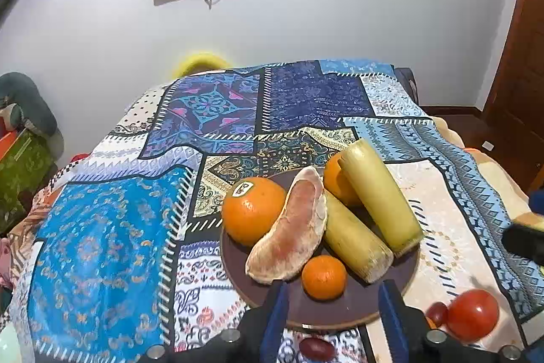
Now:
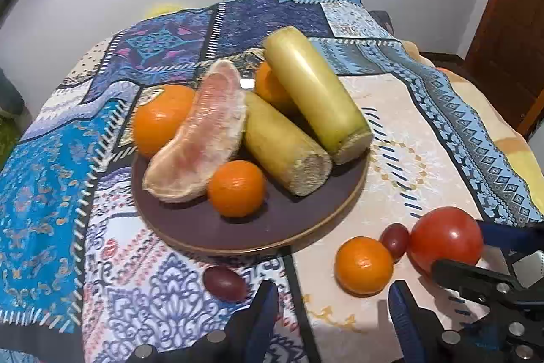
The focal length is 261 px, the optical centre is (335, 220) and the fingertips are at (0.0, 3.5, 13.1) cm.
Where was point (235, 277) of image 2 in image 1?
[325, 345]
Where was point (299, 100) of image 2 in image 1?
[370, 207]
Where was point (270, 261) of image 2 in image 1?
[350, 331]
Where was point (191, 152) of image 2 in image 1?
[285, 246]
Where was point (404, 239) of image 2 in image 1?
[444, 314]
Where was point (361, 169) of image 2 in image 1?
[414, 261]
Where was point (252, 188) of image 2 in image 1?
[339, 280]
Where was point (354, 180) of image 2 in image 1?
[409, 270]
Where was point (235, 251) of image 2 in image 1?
[325, 327]
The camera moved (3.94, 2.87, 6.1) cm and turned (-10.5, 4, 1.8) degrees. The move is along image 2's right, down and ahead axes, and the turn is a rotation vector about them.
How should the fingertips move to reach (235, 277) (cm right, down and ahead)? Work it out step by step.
Match in image 1: (325, 345)
Lens distortion: too large to triangulate
Depth by eye ≈ 13.6 cm
Right of the camera ≈ -5.6 cm
Down from the camera ≈ 3.2 cm
Offset = (right, down, depth) - fingertips = (-5.6, 3.2, 13.6) - (0.0, 3.5, 13.1) = (-5.6, -0.3, 0.5) cm
Between the fingers? no
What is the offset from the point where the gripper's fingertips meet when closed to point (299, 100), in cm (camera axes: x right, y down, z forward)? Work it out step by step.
Match in image 1: (370, 207)
Lens distortion: too large to triangulate
Depth by eye ≈ 16.3 cm
Right of the camera ≈ -2.5 cm
Down from the camera ≈ -8.2 cm
Offset = (right, down, depth) - fingertips = (-2.5, -8.2, 16.3) - (0.0, 3.5, 13.1) = (-2.5, -11.7, 3.2) cm
Between the fingers? no
